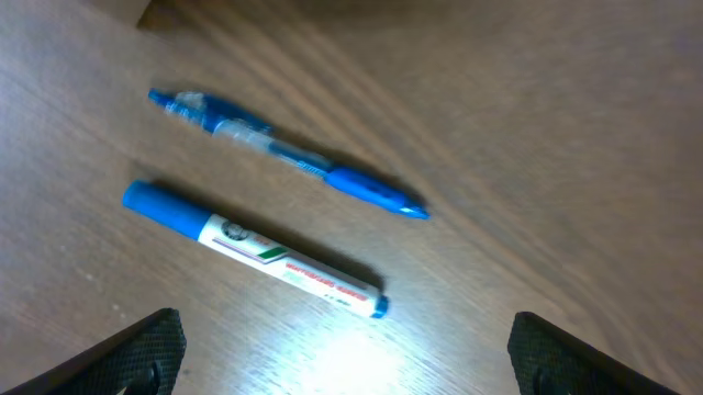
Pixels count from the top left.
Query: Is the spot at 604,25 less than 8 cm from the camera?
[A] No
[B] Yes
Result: [A]
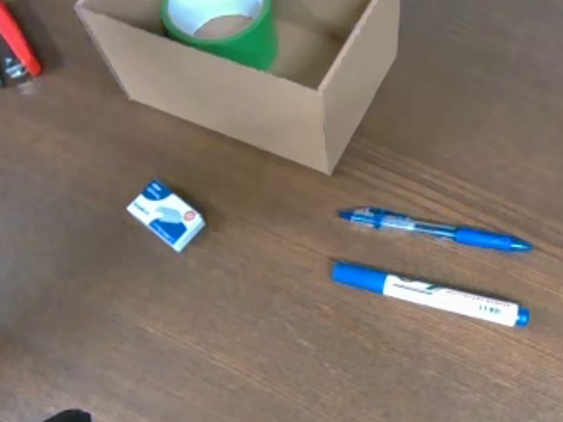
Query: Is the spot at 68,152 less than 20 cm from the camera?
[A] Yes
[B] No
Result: [B]
